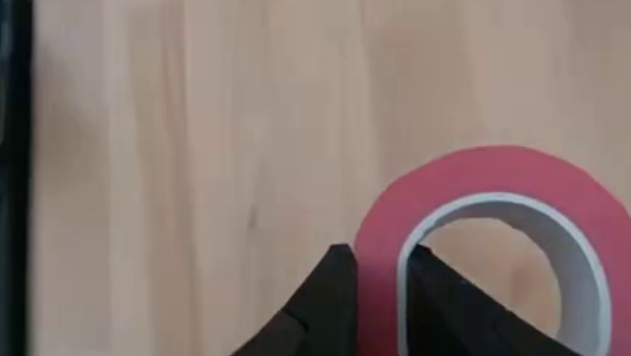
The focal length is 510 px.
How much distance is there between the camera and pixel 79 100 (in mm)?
282

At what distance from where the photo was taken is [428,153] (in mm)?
230

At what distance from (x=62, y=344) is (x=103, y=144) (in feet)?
0.337

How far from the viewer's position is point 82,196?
0.270 m

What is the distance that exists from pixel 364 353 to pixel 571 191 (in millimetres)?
53

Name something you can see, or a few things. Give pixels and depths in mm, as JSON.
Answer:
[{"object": "pink-red tape roll", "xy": [619, 267], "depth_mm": 99}]

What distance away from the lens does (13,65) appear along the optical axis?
0.290 meters

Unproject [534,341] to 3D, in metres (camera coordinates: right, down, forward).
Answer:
(0.028, 0.021, 0.065)

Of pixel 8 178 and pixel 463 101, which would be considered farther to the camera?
pixel 8 178

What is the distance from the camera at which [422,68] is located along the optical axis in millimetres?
239

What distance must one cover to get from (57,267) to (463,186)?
0.235 m

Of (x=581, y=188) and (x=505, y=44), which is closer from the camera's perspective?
(x=581, y=188)

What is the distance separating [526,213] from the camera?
0.104 meters

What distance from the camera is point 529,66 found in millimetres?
227

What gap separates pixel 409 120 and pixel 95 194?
165mm

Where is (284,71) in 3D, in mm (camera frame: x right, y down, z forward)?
(-15, -53, 255)

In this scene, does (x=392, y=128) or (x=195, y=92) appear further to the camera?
(x=195, y=92)

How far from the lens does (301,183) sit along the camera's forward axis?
24.2 cm
